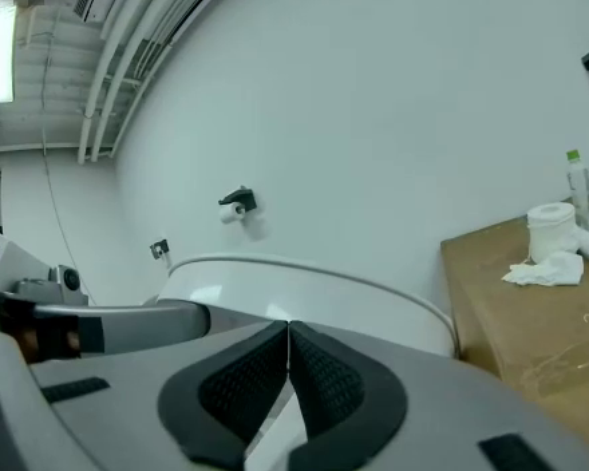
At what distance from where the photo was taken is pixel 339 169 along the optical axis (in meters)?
0.735

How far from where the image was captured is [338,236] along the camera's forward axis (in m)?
0.799

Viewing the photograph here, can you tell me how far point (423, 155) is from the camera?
0.577 meters

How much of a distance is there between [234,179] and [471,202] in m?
1.031

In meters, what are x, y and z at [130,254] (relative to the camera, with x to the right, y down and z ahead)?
(-2.008, 0.266, 2.064)

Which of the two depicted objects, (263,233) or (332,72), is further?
(263,233)

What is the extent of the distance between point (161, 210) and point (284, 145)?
129.0 centimetres

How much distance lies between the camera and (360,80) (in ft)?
1.991

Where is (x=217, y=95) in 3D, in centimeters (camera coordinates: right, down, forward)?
(-43.8, -79.6, 95.4)

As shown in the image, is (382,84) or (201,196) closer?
(382,84)

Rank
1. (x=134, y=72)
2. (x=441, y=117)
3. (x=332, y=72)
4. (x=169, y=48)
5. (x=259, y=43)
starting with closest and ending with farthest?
(x=441, y=117)
(x=332, y=72)
(x=259, y=43)
(x=169, y=48)
(x=134, y=72)

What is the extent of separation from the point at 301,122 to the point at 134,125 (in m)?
1.979

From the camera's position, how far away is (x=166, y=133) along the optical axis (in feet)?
4.180

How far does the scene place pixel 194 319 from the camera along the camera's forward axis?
0.385 ft

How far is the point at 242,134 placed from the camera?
3.033 ft

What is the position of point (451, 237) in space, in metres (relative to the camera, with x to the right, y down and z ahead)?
(0.530, 0.013, 0.586)

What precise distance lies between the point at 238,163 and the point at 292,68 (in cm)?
52.3

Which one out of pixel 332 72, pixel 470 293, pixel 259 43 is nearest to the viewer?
pixel 470 293

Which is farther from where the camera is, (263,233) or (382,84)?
(263,233)

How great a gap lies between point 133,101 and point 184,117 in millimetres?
1179

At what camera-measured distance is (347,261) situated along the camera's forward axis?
802mm

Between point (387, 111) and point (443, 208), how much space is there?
38.1 cm

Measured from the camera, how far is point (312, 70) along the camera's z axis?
680 millimetres
